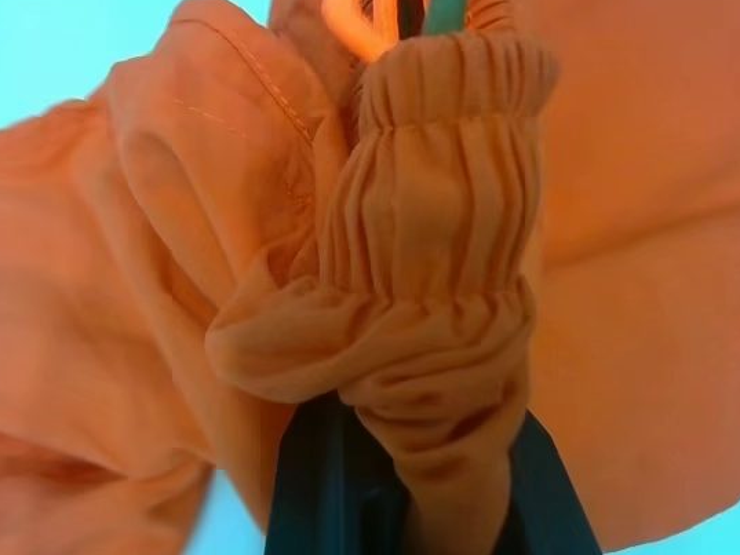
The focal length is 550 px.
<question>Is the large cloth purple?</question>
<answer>No, it's orange.</answer>
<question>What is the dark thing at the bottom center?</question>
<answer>It appears to be part of the gripper, partly covered by cloth.</answer>
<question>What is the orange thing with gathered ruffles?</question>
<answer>It is a piece of fabric, likely a garment, with a gathered elastic band.</answer>
<question>Find the distance between pixel (243, 170) and the spot at (438, 203). (in cm)</question>
<answer>Looks like 4.2 cm.</answer>
